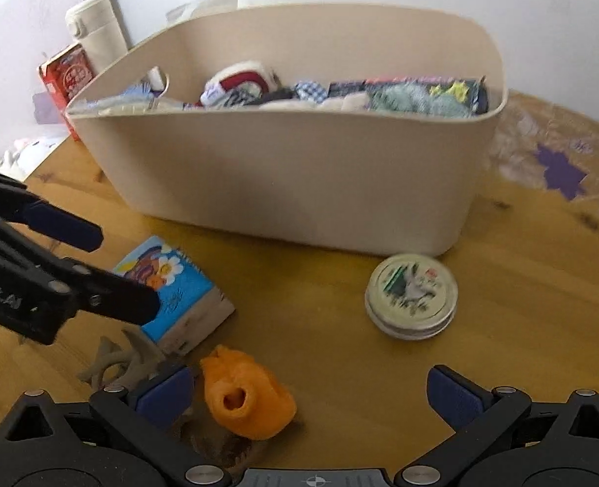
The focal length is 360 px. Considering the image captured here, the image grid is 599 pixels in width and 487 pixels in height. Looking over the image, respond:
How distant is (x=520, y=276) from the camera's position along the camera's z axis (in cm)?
21.8

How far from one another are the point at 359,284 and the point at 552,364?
0.442 ft

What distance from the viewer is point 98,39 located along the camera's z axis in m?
0.365

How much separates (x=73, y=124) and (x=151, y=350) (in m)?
0.161

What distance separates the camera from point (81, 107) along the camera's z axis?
21.5 centimetres

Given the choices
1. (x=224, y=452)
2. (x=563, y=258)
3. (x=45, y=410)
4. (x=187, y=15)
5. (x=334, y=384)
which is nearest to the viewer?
(x=45, y=410)

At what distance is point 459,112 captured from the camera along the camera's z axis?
0.171 meters

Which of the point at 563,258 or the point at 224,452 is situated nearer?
the point at 224,452

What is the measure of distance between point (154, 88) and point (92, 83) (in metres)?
0.074

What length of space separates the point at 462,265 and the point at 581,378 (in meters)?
0.112

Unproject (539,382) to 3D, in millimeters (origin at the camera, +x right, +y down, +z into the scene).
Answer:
(141, 80, 170)

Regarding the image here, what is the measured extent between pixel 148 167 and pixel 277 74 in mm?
188

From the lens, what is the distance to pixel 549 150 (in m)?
0.299

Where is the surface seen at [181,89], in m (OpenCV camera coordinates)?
(-0.120, -0.156, 0.334)

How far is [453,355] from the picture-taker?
190mm

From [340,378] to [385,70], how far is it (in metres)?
0.258

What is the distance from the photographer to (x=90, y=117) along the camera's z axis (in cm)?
19.5

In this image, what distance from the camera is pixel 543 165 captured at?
0.943ft

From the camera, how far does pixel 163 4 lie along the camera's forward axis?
51.3 cm

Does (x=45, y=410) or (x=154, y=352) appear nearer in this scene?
(x=45, y=410)

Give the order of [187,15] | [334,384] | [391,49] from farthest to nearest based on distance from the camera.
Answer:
[187,15] > [391,49] > [334,384]

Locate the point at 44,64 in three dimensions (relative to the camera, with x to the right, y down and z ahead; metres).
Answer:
(-0.321, -0.230, 0.335)

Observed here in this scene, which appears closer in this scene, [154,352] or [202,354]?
[154,352]
